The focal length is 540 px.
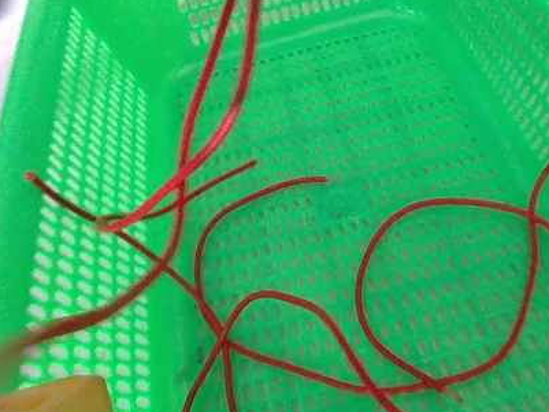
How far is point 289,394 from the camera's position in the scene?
23.4 cm

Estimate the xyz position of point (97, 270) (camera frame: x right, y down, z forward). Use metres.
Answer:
(-0.075, 0.028, 0.237)

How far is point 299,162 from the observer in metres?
0.310

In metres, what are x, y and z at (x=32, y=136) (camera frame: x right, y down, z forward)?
(-0.100, -0.029, 0.233)

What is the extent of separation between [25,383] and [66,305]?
0.125 feet

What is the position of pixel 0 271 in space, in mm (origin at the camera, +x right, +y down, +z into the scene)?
(-93, 22, 191)

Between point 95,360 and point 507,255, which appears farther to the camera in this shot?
point 507,255

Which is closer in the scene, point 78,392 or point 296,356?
point 78,392

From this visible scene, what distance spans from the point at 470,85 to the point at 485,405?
18.5 cm

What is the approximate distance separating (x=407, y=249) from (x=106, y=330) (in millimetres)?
142

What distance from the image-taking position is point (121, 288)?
24.8 centimetres

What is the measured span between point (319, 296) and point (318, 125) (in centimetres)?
11.4

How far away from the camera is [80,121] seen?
0.271 m

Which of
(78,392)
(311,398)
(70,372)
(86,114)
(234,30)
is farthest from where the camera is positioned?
(234,30)

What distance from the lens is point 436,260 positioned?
0.832 ft

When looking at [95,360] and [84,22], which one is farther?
[84,22]

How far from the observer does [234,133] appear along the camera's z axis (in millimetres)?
335

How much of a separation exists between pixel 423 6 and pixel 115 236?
24.8cm

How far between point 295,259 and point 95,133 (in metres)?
0.119

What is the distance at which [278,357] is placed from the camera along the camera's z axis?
9.62 inches

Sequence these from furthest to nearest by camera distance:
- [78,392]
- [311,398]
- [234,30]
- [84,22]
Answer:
[234,30], [84,22], [311,398], [78,392]

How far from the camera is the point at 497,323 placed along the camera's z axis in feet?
0.749

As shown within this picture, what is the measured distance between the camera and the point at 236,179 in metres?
0.313
